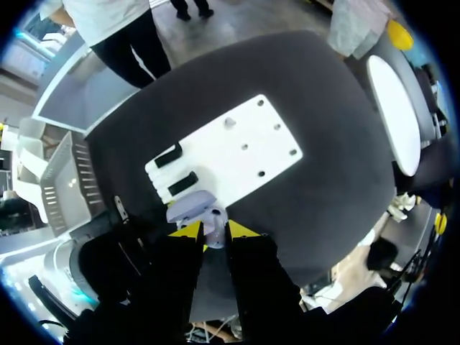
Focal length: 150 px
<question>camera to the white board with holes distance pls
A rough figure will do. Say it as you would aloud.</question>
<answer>Twenty-nine centimetres.</answer>
